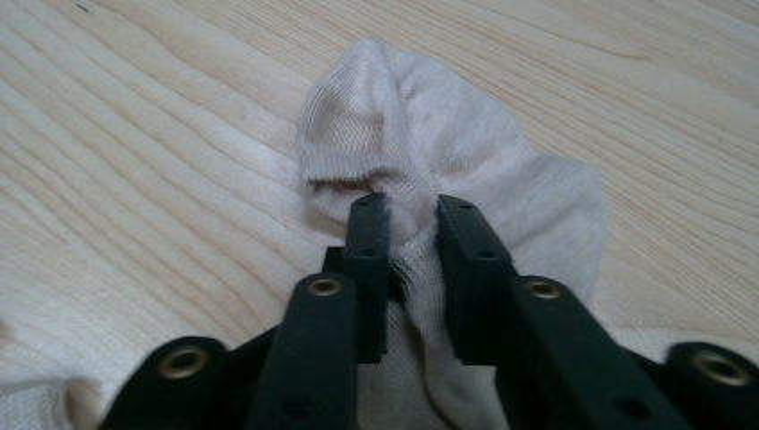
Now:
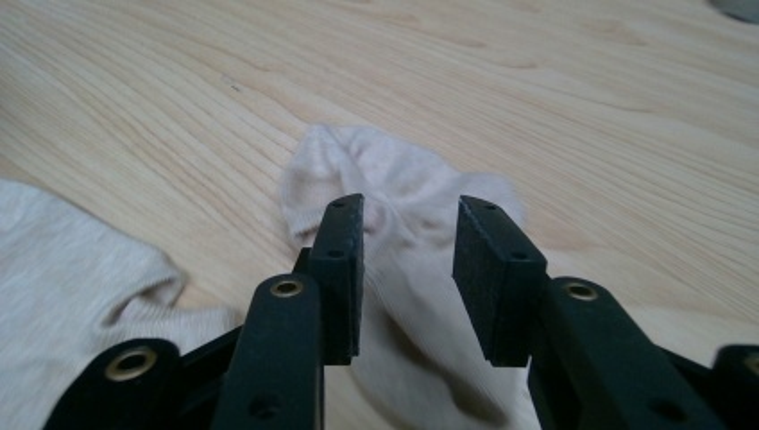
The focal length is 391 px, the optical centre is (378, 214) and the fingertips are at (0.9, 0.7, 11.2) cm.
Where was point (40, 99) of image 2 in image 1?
out of view
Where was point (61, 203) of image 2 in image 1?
out of view
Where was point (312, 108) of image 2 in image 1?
[202, 44]
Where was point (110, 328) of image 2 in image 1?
out of view
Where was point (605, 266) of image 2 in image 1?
[595, 274]
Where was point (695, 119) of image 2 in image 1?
[697, 69]
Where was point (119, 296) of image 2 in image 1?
out of view
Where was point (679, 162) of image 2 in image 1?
[679, 128]
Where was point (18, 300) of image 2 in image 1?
out of view
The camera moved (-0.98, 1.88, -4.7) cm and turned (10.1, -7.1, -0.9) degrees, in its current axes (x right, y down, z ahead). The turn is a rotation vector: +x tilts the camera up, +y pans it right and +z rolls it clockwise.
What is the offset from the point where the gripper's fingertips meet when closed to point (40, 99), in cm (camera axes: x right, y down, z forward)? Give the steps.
Same point in image 1: out of view, so can't triangulate
Estimated depth: about 20.2 cm
Right of the camera: about -17.7 cm
Down from the camera: about -6.0 cm
From the fingertips = (right, down, depth) - fingertips = (-17.7, -6.0, 20.2) - (0.9, 0.7, 11.2) = (-18.6, -6.7, 9.0) cm
If I closed now, would that point be between the fingertips? no
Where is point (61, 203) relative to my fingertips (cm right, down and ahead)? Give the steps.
Same point in image 1: out of view, so can't triangulate
Estimated depth: about 15.5 cm
Right of the camera = (x - centre x) * depth / focal length = (61 - 378) * 15.5 / 391 = -12.6 cm
Down from the camera = (y - centre y) * depth / focal length = (203 - 214) * 15.5 / 391 = -0.4 cm
From the fingertips = (right, down, depth) - fingertips = (-12.6, -0.4, 15.5) - (0.9, 0.7, 11.2) = (-13.5, -1.1, 4.3) cm
If I closed now, would that point be between the fingertips? no
